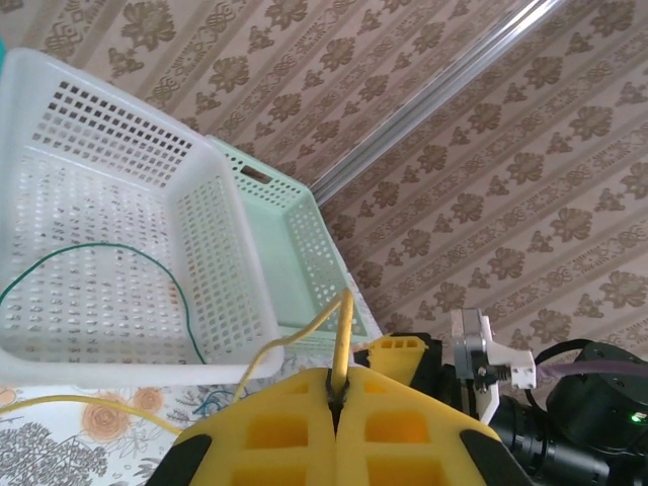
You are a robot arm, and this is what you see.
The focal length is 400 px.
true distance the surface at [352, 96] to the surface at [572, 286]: 21.9 in
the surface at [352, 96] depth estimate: 31.4 in
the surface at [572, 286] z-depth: 28.5 in
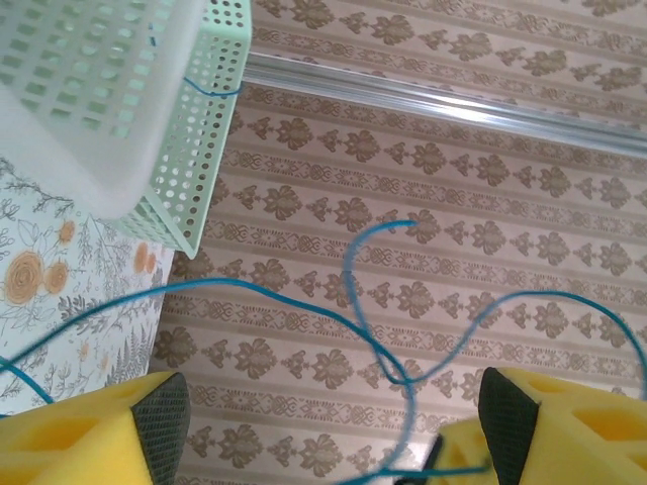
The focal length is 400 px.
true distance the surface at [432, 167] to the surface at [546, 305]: 13.6 in
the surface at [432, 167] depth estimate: 30.7 in
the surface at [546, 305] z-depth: 29.6 in
